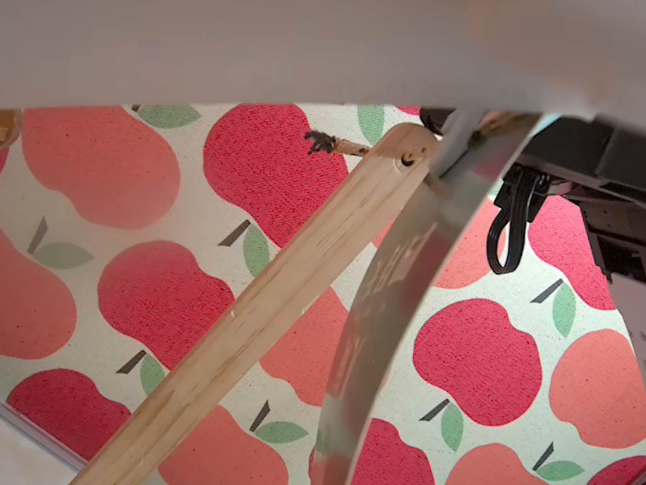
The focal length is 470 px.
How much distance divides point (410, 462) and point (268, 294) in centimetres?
50.3

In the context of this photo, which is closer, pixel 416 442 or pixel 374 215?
pixel 374 215

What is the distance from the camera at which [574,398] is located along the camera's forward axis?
642 millimetres

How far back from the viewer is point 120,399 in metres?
0.588

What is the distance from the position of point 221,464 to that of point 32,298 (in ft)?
1.009

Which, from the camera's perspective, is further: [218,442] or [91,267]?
[218,442]

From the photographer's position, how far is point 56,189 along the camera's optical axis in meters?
0.534

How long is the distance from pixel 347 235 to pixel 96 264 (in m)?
0.432

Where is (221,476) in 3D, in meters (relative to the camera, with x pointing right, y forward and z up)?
(-0.136, 0.621, -0.291)

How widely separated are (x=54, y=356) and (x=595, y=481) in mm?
746

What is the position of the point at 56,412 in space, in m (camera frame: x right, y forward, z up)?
(-0.339, 0.585, -0.201)

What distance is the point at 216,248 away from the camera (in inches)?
22.09

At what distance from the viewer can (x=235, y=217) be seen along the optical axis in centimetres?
55.6

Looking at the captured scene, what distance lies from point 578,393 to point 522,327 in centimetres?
12.7

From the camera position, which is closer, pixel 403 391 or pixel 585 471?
pixel 403 391

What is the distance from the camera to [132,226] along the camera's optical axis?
1.799 ft

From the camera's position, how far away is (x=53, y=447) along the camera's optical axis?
1.760ft

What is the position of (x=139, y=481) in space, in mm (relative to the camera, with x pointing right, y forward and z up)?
(-101, 254, -123)

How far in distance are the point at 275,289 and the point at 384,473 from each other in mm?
503

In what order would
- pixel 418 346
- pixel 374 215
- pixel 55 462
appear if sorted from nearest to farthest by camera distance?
pixel 374 215 → pixel 55 462 → pixel 418 346

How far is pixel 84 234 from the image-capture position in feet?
1.791

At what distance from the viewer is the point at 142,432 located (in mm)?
247

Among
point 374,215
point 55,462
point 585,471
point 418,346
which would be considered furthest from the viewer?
point 585,471
